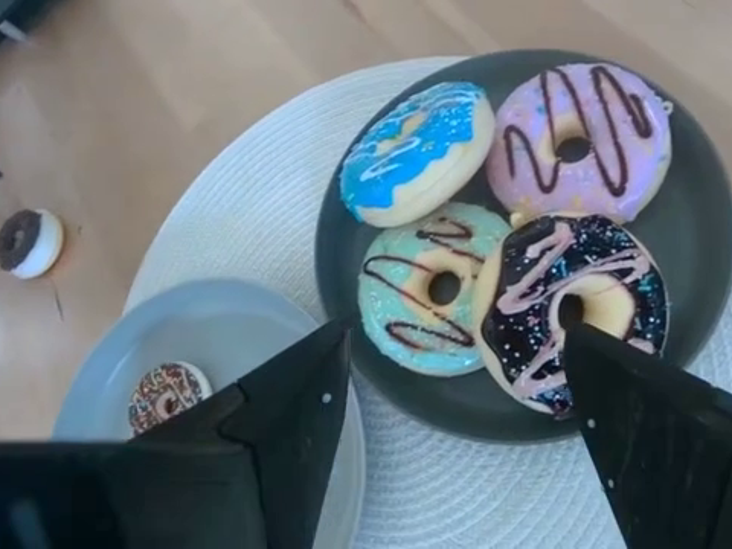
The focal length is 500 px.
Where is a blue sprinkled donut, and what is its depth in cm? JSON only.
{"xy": [415, 159], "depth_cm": 21.2}
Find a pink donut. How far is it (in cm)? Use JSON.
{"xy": [590, 101], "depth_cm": 22.9}
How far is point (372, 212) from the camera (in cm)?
22.6
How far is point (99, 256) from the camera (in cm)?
34.3
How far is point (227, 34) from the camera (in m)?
0.365
